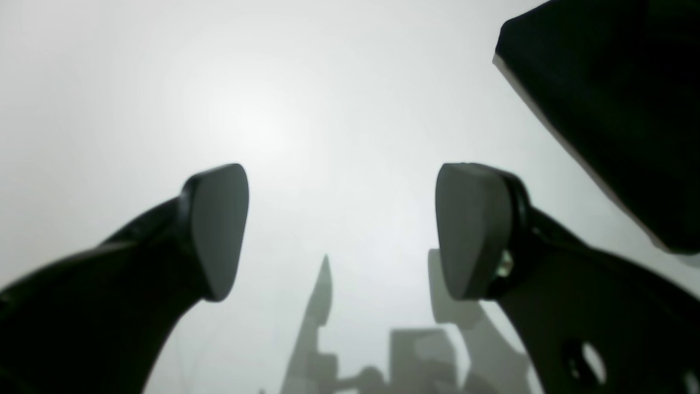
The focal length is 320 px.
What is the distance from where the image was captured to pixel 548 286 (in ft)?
0.216

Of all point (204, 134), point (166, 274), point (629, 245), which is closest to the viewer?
point (166, 274)

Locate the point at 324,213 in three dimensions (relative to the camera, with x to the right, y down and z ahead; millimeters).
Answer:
(-18, 12, 235)

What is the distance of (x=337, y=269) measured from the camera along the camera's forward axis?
22.3cm

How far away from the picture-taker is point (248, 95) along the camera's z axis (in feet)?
0.908

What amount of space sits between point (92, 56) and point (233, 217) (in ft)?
1.221

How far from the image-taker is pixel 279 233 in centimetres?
23.9

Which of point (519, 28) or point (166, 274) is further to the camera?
point (519, 28)

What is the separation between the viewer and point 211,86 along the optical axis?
288 mm

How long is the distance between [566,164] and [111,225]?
356 mm

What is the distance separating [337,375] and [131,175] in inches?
9.55

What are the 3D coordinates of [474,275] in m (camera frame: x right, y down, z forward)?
(0.031, 0.019, 0.078)

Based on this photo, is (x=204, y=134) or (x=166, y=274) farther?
(x=204, y=134)

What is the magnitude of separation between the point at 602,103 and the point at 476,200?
18.5 cm

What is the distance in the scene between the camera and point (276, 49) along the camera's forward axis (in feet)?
0.928

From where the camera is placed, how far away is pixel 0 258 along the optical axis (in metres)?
0.291

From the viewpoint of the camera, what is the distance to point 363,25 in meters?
0.268

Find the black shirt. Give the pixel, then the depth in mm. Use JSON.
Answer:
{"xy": [618, 107], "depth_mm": 195}
